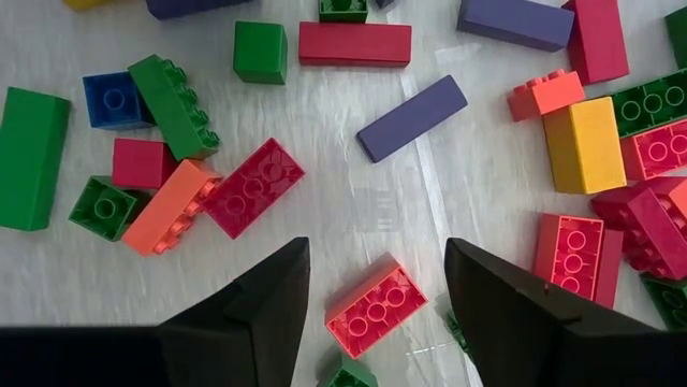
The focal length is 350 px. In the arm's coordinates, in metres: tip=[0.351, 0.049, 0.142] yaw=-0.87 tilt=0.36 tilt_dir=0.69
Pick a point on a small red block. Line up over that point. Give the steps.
Small red block: pixel (375, 306)
Going straight down, the gripper lands at: (358, 218)
Gap right in the image ≈ 0.011 m
Gap up in the image ≈ -0.058 m
Image right, in the arm's axes = (cos(yaw), sin(yaw)) = (cos(-0.87), sin(-0.87)) = (0.645, -0.764)
Image up, in the arm's axes = (-sin(yaw), cos(yaw)) = (0.764, 0.645)
Move = gap right * image right + gap up * image up = 0.011 * (0.645, -0.764) + (-0.058) * (0.764, 0.645) = (-0.037, -0.046) m
Target = tip + move = (0.351, 0.049) + (-0.037, -0.046) = (0.314, 0.003) m
Length of the move = sqrt((-0.037)^2 + (-0.046)^2) = 0.059 m
Lined up already (within 0.02 m)? 0.059 >= 0.02, so no
